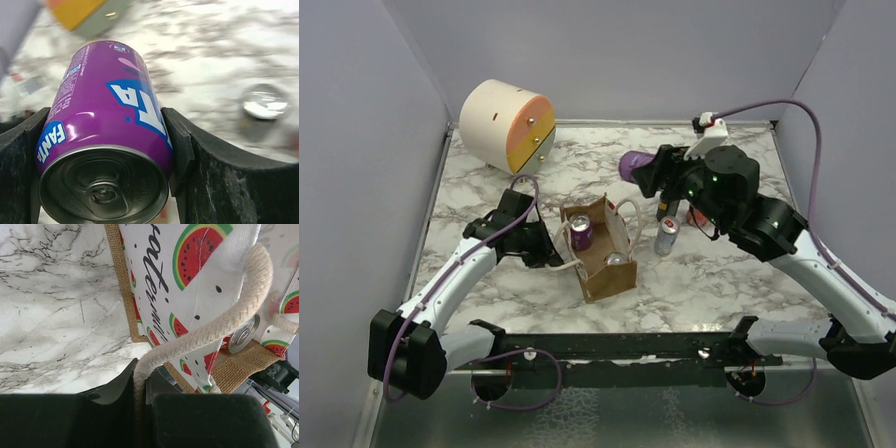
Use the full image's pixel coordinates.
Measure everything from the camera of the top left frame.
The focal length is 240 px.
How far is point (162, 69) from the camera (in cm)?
57.3
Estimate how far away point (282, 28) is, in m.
0.507
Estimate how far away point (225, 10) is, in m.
0.574
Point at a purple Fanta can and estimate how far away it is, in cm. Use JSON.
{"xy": [106, 94], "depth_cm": 10.9}
